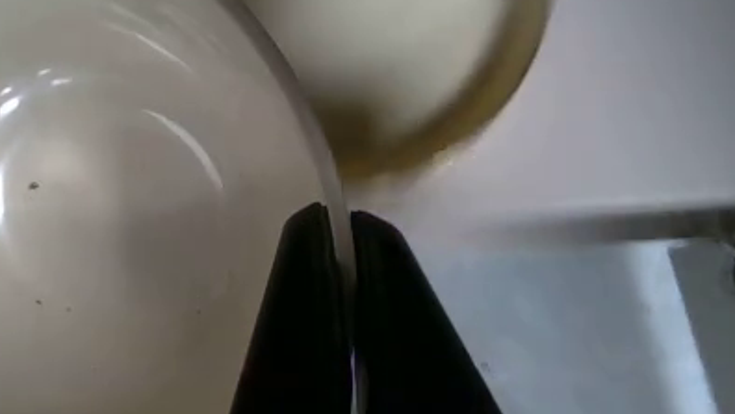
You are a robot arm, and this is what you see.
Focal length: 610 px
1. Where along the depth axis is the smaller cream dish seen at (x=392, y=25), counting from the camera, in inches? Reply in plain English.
It's roughly 9.9 inches from the lens.
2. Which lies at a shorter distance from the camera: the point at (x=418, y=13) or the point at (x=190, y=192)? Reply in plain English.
The point at (x=190, y=192), I think.
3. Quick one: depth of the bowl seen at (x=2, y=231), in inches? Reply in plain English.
Approximately 6.9 inches.
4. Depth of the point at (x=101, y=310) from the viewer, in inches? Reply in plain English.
Maybe 7.1 inches.
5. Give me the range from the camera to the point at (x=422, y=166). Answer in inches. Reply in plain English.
It's about 9.8 inches away.
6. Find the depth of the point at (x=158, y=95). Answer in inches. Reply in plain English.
Close to 6.6 inches.
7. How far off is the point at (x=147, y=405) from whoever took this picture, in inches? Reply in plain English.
Approximately 6.8 inches.
